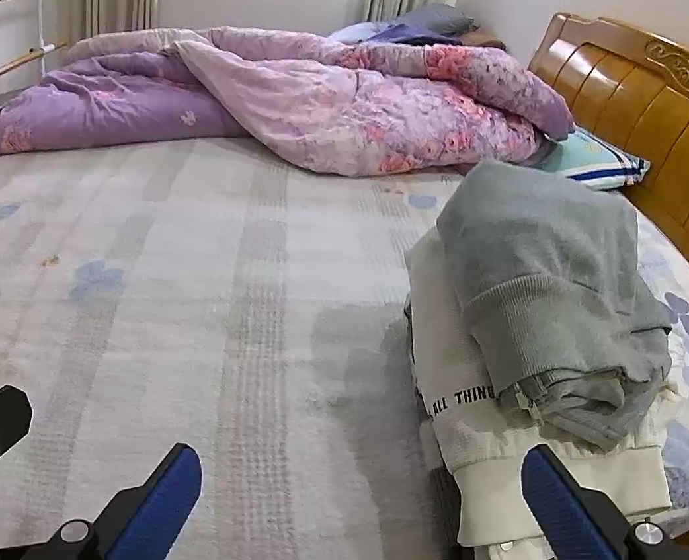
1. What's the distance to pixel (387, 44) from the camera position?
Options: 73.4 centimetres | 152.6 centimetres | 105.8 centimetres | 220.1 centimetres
105.8 centimetres
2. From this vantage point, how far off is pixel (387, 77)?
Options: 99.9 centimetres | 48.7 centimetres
99.9 centimetres
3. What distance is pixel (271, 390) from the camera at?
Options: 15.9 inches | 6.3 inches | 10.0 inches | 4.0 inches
15.9 inches
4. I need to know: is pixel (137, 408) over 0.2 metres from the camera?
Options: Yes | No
Yes
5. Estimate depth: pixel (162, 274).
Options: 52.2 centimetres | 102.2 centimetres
52.2 centimetres
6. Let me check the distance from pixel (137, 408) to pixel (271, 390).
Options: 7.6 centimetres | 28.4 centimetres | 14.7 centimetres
14.7 centimetres
